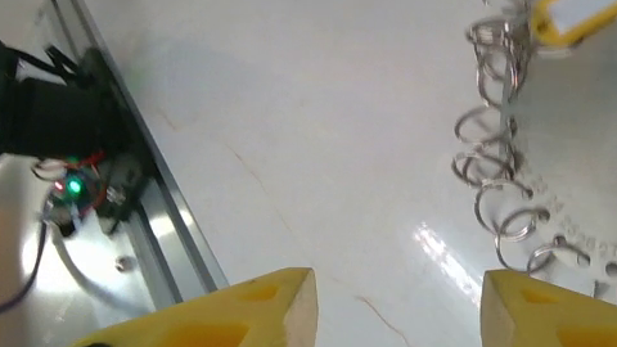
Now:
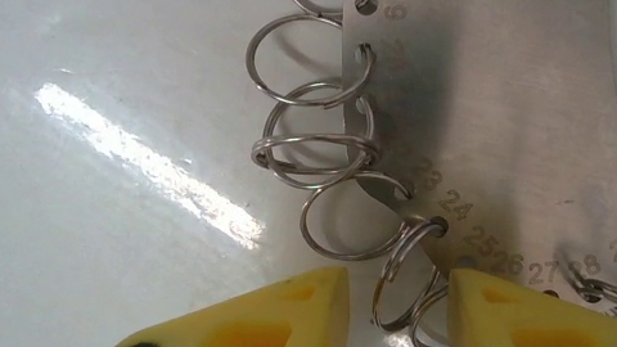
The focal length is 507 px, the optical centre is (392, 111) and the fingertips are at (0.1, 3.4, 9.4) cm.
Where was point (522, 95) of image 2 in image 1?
[596, 141]
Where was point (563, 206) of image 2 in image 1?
out of view
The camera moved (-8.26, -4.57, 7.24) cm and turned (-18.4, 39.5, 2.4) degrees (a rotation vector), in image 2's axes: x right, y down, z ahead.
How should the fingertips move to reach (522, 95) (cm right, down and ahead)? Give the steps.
Same point in image 1: (596, 141)
Lens distortion: small
Corrected for the turn = (596, 141) rotated by (18.4, -39.5, -2.4) degrees = (226, -32)
Disparity in x = 226 - 522 = -296 px
Pixels from centre = 226 - 392 = -166 px
Depth = (focal length · move right - pixels from centre · move ahead) / disparity = (507 · (-8.26) - (-166) · 7.24) / (-296) = (-4187.82 - (-1201.84)) / (-296) = -2985.98 / (-296) = 10.1 cm
Right of the camera = (x - centre x) · depth / focal length = (522 - 392) · 10.1 / 507 = 2.6 cm
Down from the camera = (y - centre y) · depth / focal length = (95 - 111) · 10.1 / 507 = -0.3 cm
From the fingertips = (right, down, depth) - fingertips = (2.6, -0.3, 10.1) - (0.1, 3.4, 9.4) = (2.5, -3.7, 0.7) cm
Is that point where the fingertips would close? no
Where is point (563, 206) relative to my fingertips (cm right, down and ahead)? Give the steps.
Same point in image 1: out of view, so can't triangulate
Depth by eye ≈ 10.3 cm
Right of the camera = (x - centre x) · depth / focal length = (563 - 392) · 10.3 / 507 = 3.5 cm
Down from the camera = (y - centre y) · depth / focal length = (206 - 111) · 10.3 / 507 = 1.9 cm
From the fingertips = (right, down, depth) - fingertips = (3.5, 1.9, 10.3) - (0.1, 3.4, 9.4) = (3.4, -1.5, 0.9) cm
Is that point where the fingertips would close? maybe
